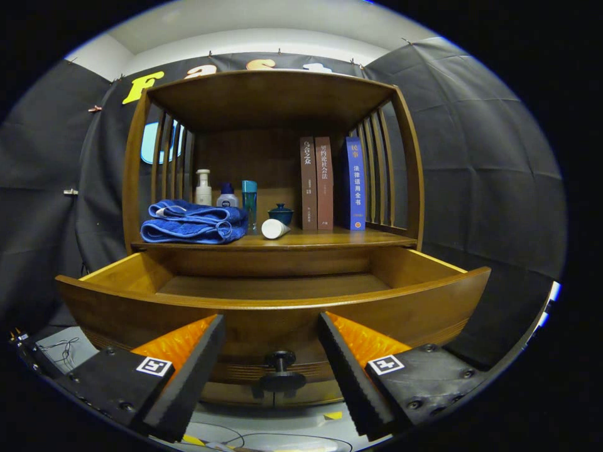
- Depth estimate for the teal tube near (249, 201), please. I need it in cm. Answer in JSON.
- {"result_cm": 54.5}
- The spot at (255, 142) closer than the small dark lidded pot near (280, 213)? Answer in JSON.
- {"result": false}
- Distance between the teal tube near (249, 201) and the small dark lidded pot near (280, 213) please
I need it in cm. Answer in JSON.
- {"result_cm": 9.2}
- Measured from the camera, is the spot at (141, 145) farther than the spot at (276, 140)? Answer in JSON.
- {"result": false}
- Find the depth of the folded blue towel near (193, 221). I need it in cm. Answer in JSON.
- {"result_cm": 32.6}
- From the viewpoint of this shot, is the spot at (382, 270) under 20 cm away? Answer in JSON.
- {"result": false}
